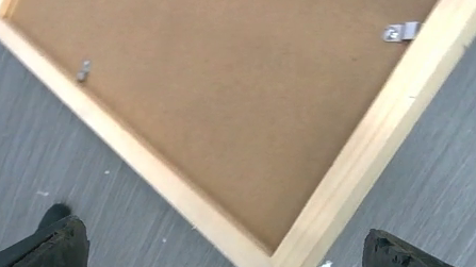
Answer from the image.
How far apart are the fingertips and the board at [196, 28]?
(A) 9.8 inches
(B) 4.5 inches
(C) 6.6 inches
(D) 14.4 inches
C
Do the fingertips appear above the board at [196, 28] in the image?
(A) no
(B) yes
A
